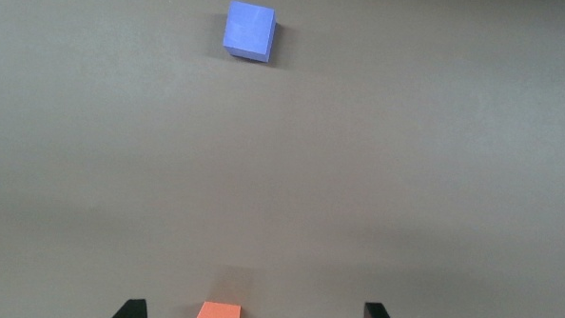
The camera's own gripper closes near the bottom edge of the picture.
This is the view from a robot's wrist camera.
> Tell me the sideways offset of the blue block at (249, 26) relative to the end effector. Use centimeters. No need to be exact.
3 to the left
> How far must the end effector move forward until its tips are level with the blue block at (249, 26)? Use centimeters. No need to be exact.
36
